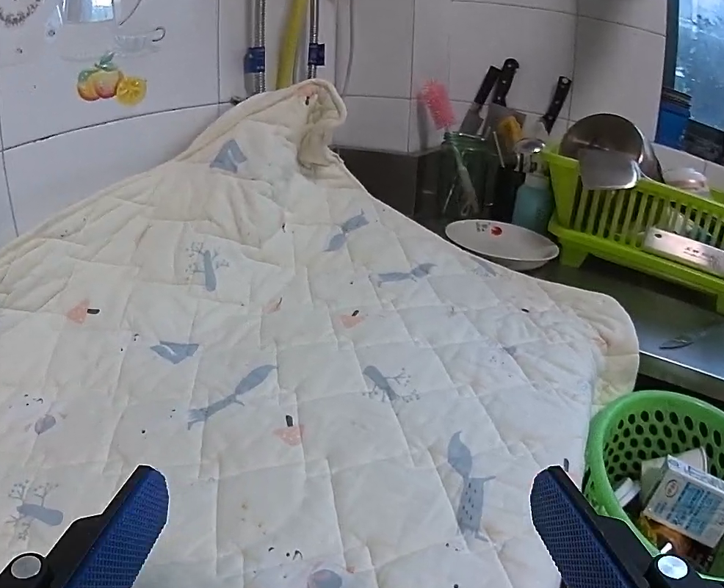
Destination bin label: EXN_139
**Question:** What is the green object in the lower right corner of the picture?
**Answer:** It is a plastic basket with holes in its sides.

**Question:** I wonder if pixel (95, 150) is further away from the camera than pixel (407, 537).
**Answer:** yep

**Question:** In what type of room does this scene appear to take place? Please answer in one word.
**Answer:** Kitchen

**Question:** Out of the quilted cloth near (235, 382) and pixel (646, 308), which one is the farther away? Answer in a sentence.
**Answer:** The more distant is pixel (646, 308).

**Question:** I'd like the distance from the camera to pixel (599, 300). Tell me briefly.
**Answer:** Approximately 52.3cm.

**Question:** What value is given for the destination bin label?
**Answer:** The destination bin label is EXN_139.

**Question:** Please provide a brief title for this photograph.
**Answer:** Patterned Quilt Spread Across a Kitchen

**Question:** Please report the distance between the lens and pixel (554, 264). Tell me briefly.
**Answer:** About 69.5cm from the camera.

